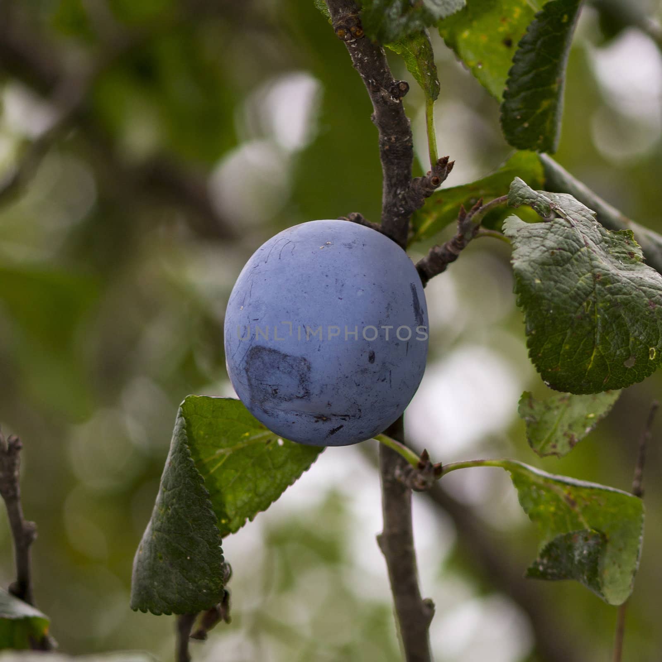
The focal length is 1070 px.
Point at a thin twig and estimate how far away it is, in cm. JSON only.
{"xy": [643, 452], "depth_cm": 24.1}
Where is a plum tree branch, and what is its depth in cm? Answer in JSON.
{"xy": [395, 227], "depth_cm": 20.7}
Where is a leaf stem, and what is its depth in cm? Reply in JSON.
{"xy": [431, 131], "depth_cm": 19.4}
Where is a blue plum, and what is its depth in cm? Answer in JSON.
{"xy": [326, 334], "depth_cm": 18.8}
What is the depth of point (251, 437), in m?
0.222
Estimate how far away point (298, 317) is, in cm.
18.9
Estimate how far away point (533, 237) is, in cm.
17.6
